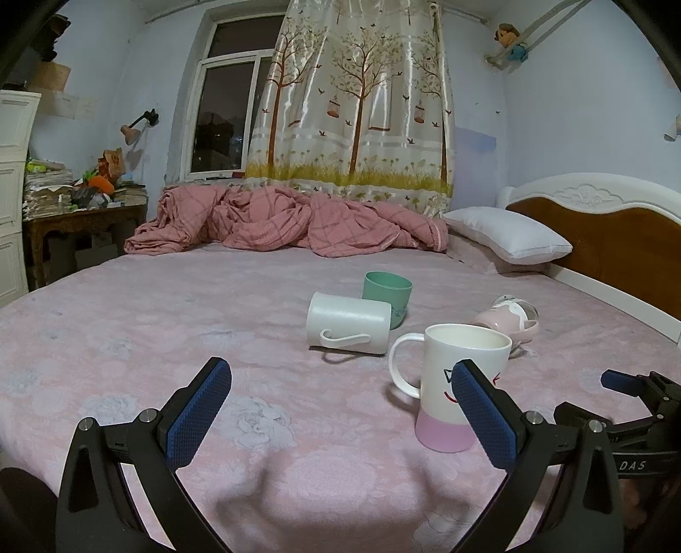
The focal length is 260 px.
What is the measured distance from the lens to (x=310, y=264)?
88.2 cm

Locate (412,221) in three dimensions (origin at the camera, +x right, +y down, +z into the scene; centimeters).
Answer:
(37.0, -31.9, 127.0)

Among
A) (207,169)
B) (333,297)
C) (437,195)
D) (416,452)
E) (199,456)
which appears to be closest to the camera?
(199,456)

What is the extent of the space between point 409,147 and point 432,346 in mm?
1361

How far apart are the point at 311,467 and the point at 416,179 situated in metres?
1.43

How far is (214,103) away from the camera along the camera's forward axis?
4.471 ft

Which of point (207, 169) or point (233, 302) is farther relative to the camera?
point (207, 169)

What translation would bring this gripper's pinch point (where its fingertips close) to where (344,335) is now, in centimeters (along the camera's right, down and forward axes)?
(0.6, 3.4, 21.2)

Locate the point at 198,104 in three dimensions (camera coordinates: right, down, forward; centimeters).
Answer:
(-101.4, -129.1, 134.1)

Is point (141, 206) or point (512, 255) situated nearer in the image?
point (512, 255)

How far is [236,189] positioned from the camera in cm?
116.0

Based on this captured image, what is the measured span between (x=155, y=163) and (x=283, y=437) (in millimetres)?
1857

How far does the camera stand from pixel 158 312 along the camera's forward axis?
1.363ft

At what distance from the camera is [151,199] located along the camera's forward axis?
1.34 metres

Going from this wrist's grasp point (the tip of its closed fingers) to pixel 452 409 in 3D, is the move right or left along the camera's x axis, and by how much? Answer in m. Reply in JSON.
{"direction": "right", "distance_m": 0.090}

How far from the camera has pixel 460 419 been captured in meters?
0.17

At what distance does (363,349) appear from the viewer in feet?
1.15

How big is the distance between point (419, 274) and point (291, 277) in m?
0.42

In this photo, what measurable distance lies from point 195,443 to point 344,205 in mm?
1251

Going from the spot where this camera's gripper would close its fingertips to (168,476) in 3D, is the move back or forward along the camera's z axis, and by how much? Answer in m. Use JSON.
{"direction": "back", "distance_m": 0.091}

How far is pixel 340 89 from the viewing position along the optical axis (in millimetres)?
1226

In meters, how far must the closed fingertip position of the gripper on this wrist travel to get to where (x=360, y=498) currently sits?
0.12

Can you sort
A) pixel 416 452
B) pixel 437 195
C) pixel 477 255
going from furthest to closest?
1. pixel 437 195
2. pixel 477 255
3. pixel 416 452

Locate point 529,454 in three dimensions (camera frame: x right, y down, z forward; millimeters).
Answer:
(51, 46, 45)

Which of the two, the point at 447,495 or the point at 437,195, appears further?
the point at 437,195

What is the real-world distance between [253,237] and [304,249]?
0.774ft

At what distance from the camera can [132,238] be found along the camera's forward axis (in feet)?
2.89
